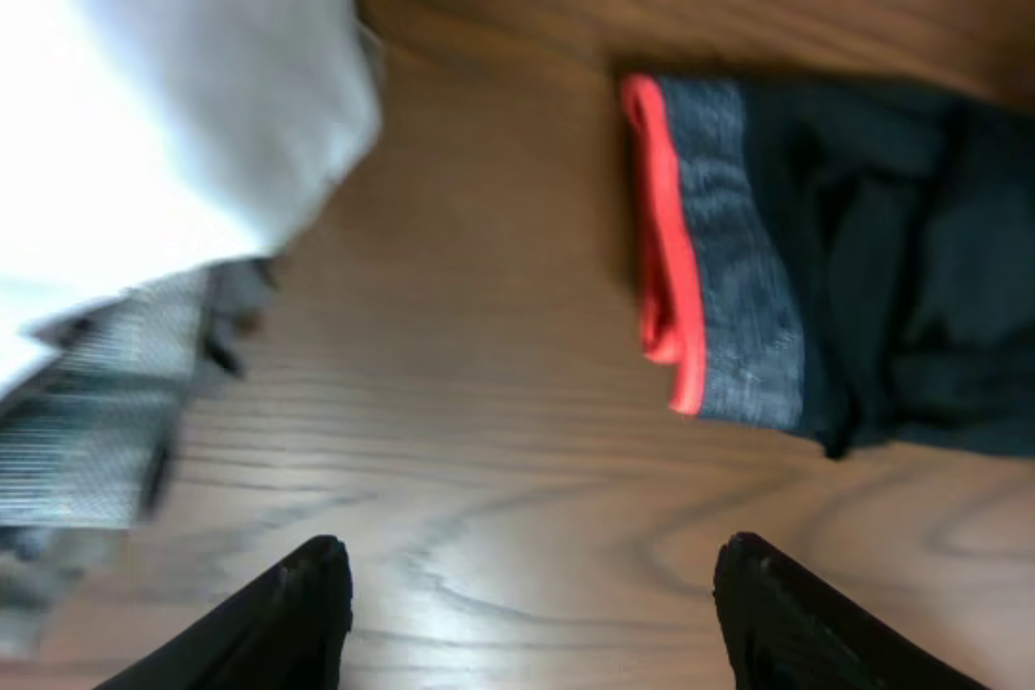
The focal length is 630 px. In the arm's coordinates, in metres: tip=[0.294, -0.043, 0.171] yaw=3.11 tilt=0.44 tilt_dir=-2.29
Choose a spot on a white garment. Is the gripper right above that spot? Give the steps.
White garment: at (144, 127)
Where the gripper would land: (410, 372)
Error right in the image ≈ -0.070 m
Error up in the image ≈ 0.077 m
Image right, in the arm's axes = (cos(yaw), sin(yaw)) = (cos(3.11), sin(3.11)) = (-1.000, 0.032)
Image up, in the arm's axes = (-sin(yaw), cos(yaw)) = (-0.032, -1.000)
Move = error right × image right + error up × image up = -0.070 × (-1.000, 0.032) + 0.077 × (-0.032, -1.000) = (0.068, -0.079) m
New position = tip + move = (0.294, -0.043) + (0.068, -0.079) = (0.362, -0.122) m
Length of the move = √(0.068² + (-0.079)²) = 0.104 m
Lined up (within 0.02 m)? 0.104 ≥ 0.02, so no
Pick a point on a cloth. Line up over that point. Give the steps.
Cloth: at (896, 242)
Where the gripper would land: (410, 372)
Error right in the image ≈ 0.216 m
Error up in the image ≈ 0.060 m
Image right, in the arm's axes = (cos(yaw), sin(yaw)) = (cos(3.11), sin(3.11)) = (-1.000, 0.032)
Image up, in the arm's axes = (-sin(yaw), cos(yaw)) = (-0.032, -1.000)
Move = error right × image right + error up × image up = 0.216 × (-1.000, 0.032) + 0.060 × (-0.032, -1.000) = (-0.218, -0.053) m
New position = tip + move = (0.294, -0.043) + (-0.218, -0.053) = (0.076, -0.096) m
Length of the move = √((-0.218)² + (-0.053)²) = 0.224 m
Lined up to begin with (within 0.02 m)? 0.224 ≥ 0.02, so no
